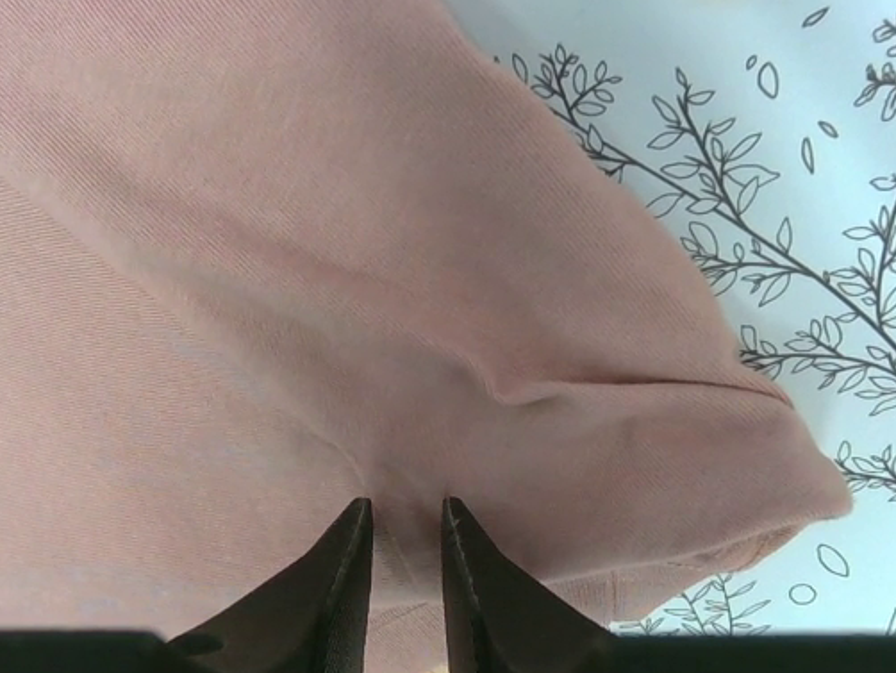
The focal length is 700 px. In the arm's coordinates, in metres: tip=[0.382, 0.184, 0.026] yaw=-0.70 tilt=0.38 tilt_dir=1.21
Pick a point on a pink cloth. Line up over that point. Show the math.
Pink cloth: pixel (209, 263)
Spot straight below the gripper: (407, 499)
Gap right in the picture ≈ -0.038 m
Gap up in the picture ≈ 0.052 m
Picture right, in the arm's axes = (cos(yaw), sin(yaw)) = (cos(-0.70), sin(-0.70)) = (0.765, -0.644)
Picture up, in the arm's axes = (-sin(yaw), cos(yaw)) = (0.644, 0.765)
Move = gap right × picture right + gap up × picture up = -0.038 × (0.765, -0.644) + 0.052 × (0.644, 0.765) = (0.004, 0.064) m
Target = tip + move = (0.382, 0.184) + (0.004, 0.064) = (0.386, 0.248) m
Distance to move = √(0.004² + 0.064²) = 0.064 m
Lined up already (within 0.02 m)? 0.064 ≥ 0.02, so no
